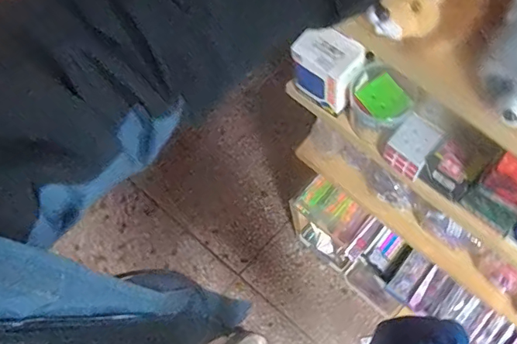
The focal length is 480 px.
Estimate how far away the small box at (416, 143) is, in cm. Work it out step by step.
Endpoints: (429, 121), (395, 171)
Physical size: about 8.1 cm
Apparent size = sqrt((429 - 395)^2 + (171 - 121)^2) = 60 px
Distance from the camera = focal length * physical size / apparent size = 480 * 8.1 / 60 = 64.8 cm
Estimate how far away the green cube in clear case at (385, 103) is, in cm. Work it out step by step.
Endpoints: (403, 79), (358, 135)
Physical size: about 9.8 cm
Apparent size = sqrt((403 - 358)^2 + (135 - 79)^2) = 72 px
Distance from the camera = focal length * physical size / apparent size = 480 * 9.8 / 72 = 65.3 cm
